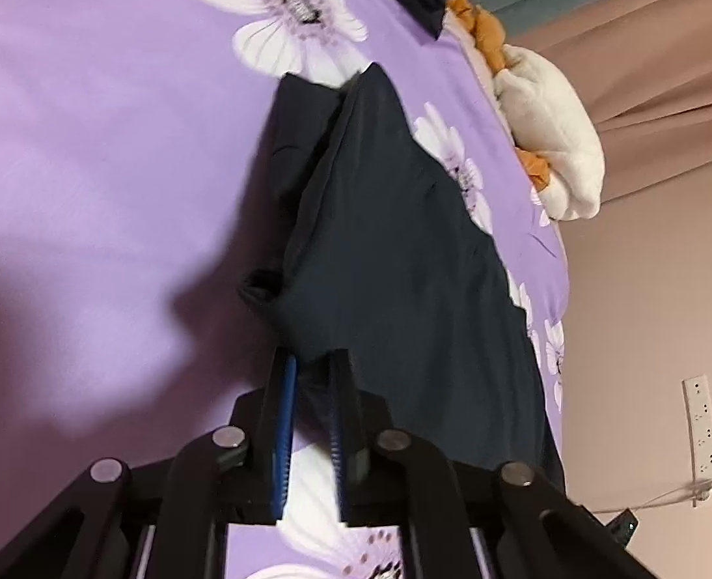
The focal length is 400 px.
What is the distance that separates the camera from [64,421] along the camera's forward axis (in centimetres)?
9.5

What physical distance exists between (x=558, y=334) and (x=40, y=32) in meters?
1.038

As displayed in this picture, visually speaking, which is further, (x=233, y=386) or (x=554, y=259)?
(x=554, y=259)

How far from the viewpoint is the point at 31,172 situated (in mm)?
100

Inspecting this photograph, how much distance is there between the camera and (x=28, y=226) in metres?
0.097

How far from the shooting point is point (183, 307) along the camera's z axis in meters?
0.145

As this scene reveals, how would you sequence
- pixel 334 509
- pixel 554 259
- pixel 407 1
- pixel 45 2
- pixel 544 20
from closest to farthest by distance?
1. pixel 45 2
2. pixel 334 509
3. pixel 407 1
4. pixel 554 259
5. pixel 544 20

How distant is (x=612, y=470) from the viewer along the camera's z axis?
0.937 m

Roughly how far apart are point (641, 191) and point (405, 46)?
149.5 centimetres

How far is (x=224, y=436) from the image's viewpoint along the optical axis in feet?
0.260

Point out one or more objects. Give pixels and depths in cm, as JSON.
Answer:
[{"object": "purple floral bedspread", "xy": [27, 96], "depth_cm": 9.9}, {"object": "dark navy garment", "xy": [405, 239], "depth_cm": 27.1}]

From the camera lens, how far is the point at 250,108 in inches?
8.16

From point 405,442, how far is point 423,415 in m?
0.147

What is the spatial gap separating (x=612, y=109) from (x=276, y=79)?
151.5 centimetres

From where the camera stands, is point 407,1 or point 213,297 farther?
point 407,1

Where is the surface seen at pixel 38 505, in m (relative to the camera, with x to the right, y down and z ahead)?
(-0.092, 0.068, 0.078)

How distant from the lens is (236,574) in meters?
0.127

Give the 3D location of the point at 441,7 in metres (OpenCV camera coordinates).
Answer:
(0.148, -0.444, 0.514)
